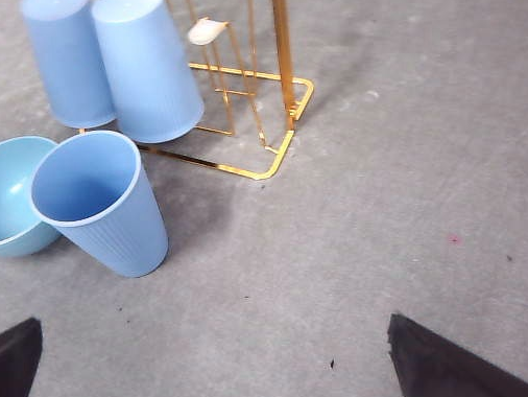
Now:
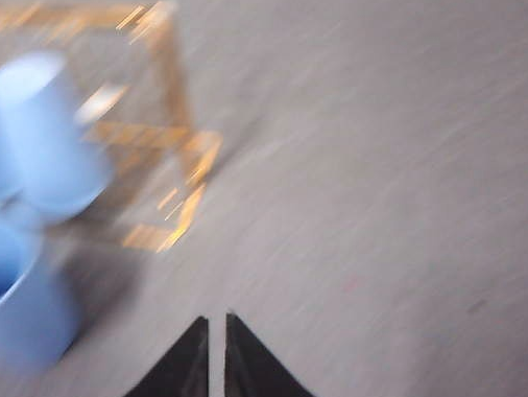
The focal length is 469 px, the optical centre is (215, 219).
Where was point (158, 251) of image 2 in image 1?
[250, 184]
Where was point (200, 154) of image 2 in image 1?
[297, 93]
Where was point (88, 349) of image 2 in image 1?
[175, 268]
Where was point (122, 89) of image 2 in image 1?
[223, 21]
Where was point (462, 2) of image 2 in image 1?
out of view
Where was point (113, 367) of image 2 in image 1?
[198, 287]
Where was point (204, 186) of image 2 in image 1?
[299, 127]
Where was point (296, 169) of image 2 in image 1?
[400, 117]
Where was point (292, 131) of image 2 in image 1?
[400, 77]
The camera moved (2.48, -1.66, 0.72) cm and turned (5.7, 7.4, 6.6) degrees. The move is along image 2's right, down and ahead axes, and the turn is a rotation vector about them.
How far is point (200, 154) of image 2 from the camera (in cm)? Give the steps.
Match in image 1: (297, 93)
Lens distortion: small
Without the rotation = (297, 93) rotated by (-5.7, -7.4, -6.6) degrees = (223, 138)
Parallax in x = 223 - 200 = 23 px
Pixels from centre = 223 - 215 = 8 px
Depth = (focal length * move right - pixels from centre * move ahead) / parallax = (469 * 2.48 - 8 * 0.72) / 23 = (1163.12 - 5.76) / 23 = 1157.36 / 23 = 50.3 cm
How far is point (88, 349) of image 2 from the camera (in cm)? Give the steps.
Match in image 1: (175, 268)
Lens distortion: small
Without the rotation = (175, 268) rotated by (-5.7, -7.4, -6.6) degrees = (121, 325)
Parallax in x = 121 - 88 = 33 px
Pixels from centre = 121 - 215 = -94 px
Depth = (focal length * move right - pixels from centre * move ahead) / parallax = (469 * 2.48 - (-94) * 0.72) / 33 = (1163.12 - (-67.68)) / 33 = 1230.8 / 33 = 37.3 cm
